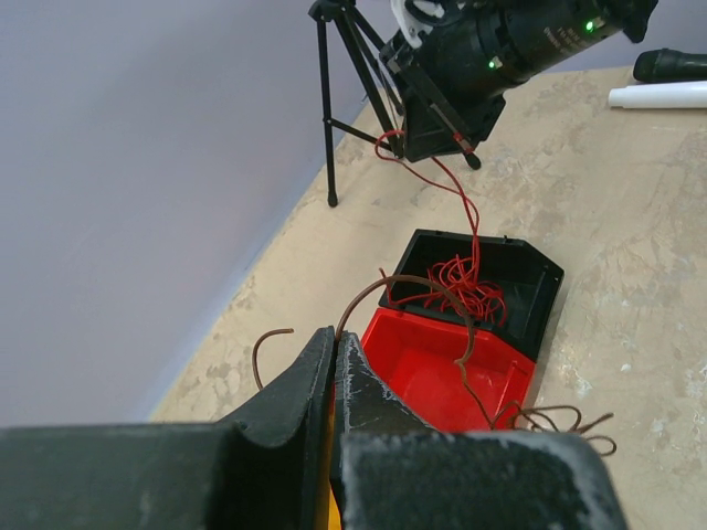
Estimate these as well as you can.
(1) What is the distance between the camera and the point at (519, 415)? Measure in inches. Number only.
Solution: 17.6
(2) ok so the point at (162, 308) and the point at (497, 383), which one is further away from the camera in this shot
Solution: point at (162, 308)
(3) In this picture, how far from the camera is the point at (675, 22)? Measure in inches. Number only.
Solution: 25.1
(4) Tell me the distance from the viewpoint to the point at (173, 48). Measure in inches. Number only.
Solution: 25.5
